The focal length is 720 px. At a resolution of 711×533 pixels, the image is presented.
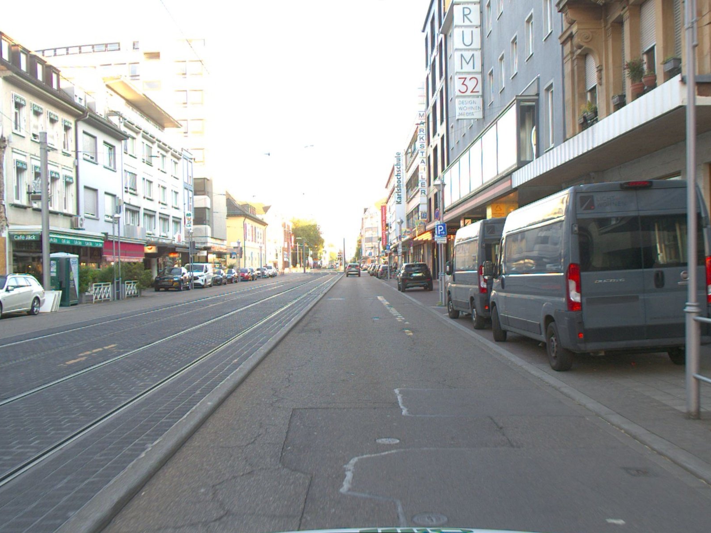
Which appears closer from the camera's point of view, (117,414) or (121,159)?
(117,414)

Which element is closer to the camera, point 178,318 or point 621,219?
point 621,219

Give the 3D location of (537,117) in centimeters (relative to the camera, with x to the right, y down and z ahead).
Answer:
(637, -498, 2496)

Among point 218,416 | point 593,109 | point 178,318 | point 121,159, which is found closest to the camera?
point 218,416

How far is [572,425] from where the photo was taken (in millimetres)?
6950

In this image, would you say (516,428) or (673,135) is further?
(673,135)

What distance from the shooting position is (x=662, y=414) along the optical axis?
7016 mm

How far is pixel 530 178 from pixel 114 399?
14.6 metres

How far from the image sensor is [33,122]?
37.3 m

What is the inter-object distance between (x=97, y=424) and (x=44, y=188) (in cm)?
3337

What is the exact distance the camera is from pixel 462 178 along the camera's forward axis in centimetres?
3775

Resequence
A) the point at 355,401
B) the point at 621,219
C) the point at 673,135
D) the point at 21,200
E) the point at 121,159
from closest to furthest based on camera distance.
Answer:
the point at 355,401
the point at 621,219
the point at 673,135
the point at 21,200
the point at 121,159

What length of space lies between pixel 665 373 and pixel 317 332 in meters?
8.60

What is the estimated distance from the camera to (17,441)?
613 centimetres

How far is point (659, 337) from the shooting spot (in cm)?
928

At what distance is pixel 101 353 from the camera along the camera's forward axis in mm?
12438

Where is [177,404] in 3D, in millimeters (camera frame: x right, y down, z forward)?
(-1845, 1368, 7510)

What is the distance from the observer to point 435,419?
7134 millimetres

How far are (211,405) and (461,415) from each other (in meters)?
2.58

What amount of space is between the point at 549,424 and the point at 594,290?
2852 mm

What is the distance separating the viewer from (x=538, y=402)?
8.01 metres

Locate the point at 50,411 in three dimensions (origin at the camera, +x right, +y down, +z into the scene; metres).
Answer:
(-3.10, 1.41, 7.40)

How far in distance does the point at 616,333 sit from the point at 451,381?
2243mm
